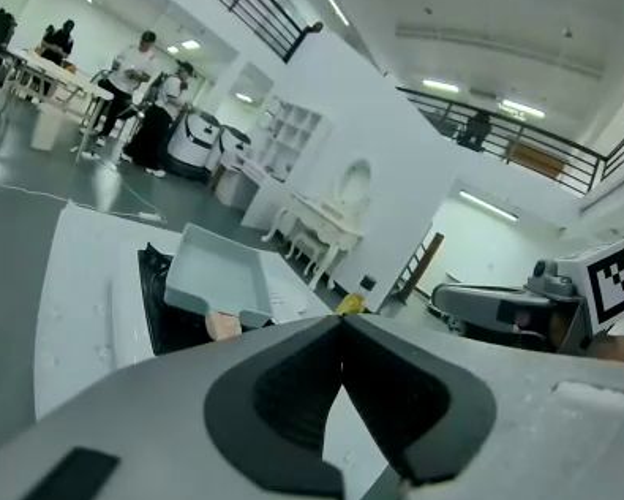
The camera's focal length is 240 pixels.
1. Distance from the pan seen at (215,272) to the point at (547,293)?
0.49 m
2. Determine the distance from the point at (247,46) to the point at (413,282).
4.85 m
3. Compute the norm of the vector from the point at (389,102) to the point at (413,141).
0.67 m
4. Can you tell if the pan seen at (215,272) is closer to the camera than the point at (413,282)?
Yes
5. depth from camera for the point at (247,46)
3.12 m
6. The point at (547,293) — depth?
0.17 m
